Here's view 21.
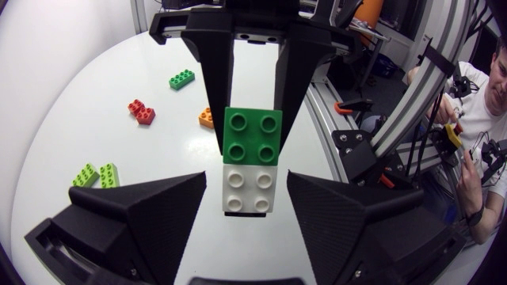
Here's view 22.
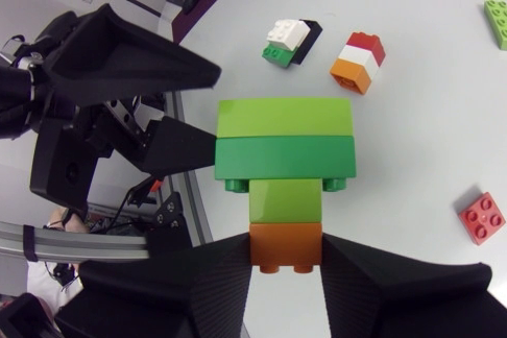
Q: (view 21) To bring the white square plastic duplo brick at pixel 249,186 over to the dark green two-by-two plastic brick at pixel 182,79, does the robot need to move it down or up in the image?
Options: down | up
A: up
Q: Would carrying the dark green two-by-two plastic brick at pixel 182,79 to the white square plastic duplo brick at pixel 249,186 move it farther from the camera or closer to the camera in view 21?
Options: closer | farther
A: closer
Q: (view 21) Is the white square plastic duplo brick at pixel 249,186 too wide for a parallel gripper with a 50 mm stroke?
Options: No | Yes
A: No
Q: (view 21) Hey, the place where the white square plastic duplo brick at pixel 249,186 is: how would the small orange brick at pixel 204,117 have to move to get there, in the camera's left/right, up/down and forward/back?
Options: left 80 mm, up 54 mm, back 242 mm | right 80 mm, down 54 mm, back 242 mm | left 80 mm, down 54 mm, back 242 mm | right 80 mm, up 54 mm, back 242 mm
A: right 80 mm, down 54 mm, back 242 mm
